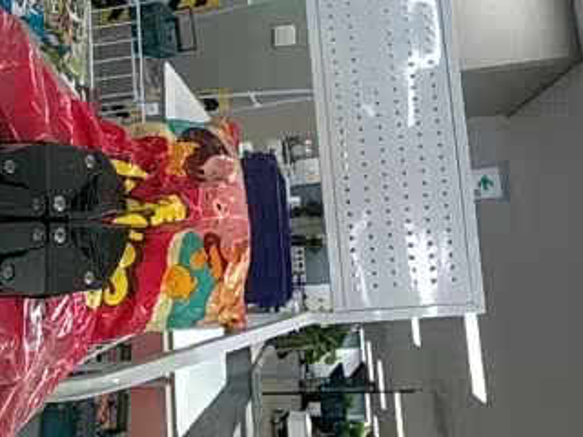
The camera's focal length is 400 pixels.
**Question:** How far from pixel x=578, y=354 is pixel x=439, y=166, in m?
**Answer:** 2.486

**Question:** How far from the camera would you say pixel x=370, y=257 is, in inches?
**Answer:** 21.3

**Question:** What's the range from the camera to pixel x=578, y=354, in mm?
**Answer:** 2386

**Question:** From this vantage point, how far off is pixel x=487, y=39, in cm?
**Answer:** 222.4

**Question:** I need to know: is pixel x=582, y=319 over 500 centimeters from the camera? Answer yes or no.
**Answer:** No

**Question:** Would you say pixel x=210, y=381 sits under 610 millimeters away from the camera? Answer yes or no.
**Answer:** No

